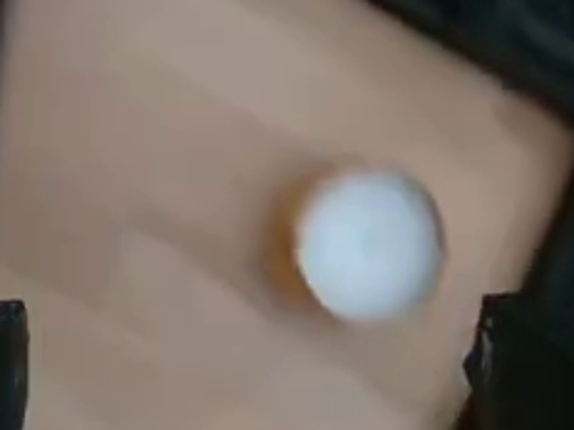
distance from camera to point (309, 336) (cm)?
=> I'd estimate 31.9 cm.
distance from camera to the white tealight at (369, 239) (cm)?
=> I'd estimate 29.8 cm.
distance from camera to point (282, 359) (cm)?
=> I'd estimate 31.6 cm.
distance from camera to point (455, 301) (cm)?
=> I'd estimate 33.8 cm.
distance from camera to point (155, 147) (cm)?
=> I'd estimate 30.1 cm.
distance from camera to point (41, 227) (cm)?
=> I'd estimate 28.7 cm.
